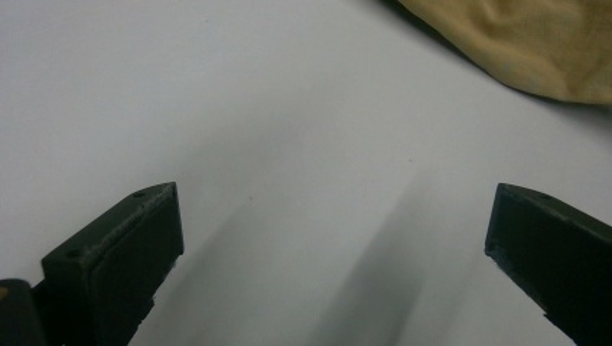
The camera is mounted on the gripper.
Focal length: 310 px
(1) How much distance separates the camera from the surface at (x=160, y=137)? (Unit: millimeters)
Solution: I'd estimate 130 mm.
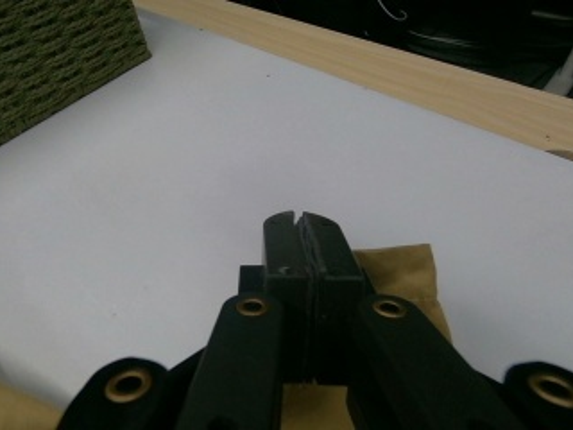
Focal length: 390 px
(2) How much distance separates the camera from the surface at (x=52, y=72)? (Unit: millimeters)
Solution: I'd estimate 309 mm.
